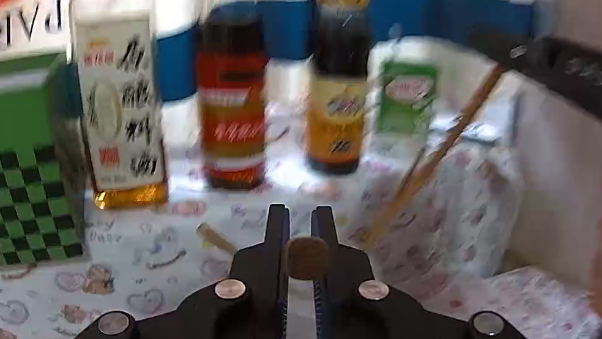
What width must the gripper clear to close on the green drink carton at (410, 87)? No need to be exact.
2 inches
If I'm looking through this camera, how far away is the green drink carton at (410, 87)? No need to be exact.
15 inches
